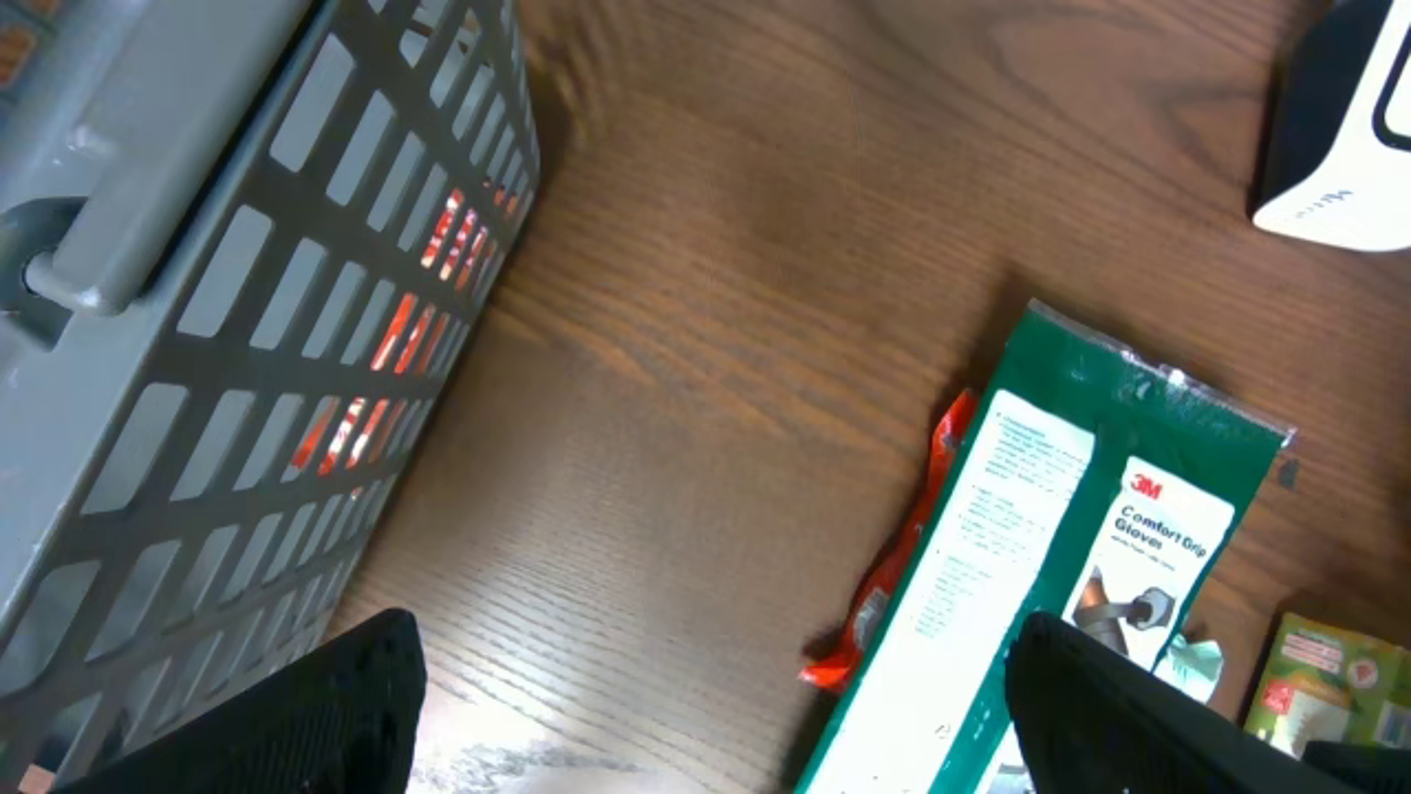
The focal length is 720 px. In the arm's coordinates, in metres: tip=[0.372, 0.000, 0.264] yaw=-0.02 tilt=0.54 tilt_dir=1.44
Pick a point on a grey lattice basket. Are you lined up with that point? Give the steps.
Grey lattice basket: pixel (159, 620)
Spot straight below the gripper: (670, 507)
Gap right in the image ≈ -0.125 m
Gap up in the image ≈ -0.014 m
Image right, in the arm's axes = (cos(yaw), sin(yaw)) = (cos(-0.02), sin(-0.02)) = (1.000, -0.020)
Image up, in the arm's axes = (-sin(yaw), cos(yaw)) = (0.020, 1.000)
Move = gap right × image right + gap up × image up = -0.125 × (1.000, -0.020) + (-0.014) × (0.020, 1.000) = (-0.125, -0.011) m
New position = tip + move = (0.372, 0.000) + (-0.125, -0.011) = (0.247, -0.011) m
Distance to move = √((-0.125)² + (-0.011)²) = 0.125 m
Lined up (within 0.02 m)? 0.125 ≥ 0.02, so no
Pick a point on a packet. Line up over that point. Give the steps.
Packet: pixel (1114, 459)
Spot straight below the gripper: (670, 507)
Gap right in the image ≈ 0.203 m
Gap up in the image ≈ 0.027 m
Image right, in the arm's axes = (cos(yaw), sin(yaw)) = (cos(-0.02), sin(-0.02)) = (1.000, -0.020)
Image up, in the arm's axes = (-sin(yaw), cos(yaw)) = (0.020, 1.000)
Move = gap right × image right + gap up × image up = 0.203 × (1.000, -0.020) + 0.027 × (0.020, 1.000) = (0.204, 0.023) m
New position = tip + move = (0.372, 0.000) + (0.204, 0.023) = (0.576, 0.023) m
Distance to move = √(0.204² + 0.023²) = 0.205 m
Lined up to begin with (within 0.02 m)? 0.205 ≥ 0.02, so no
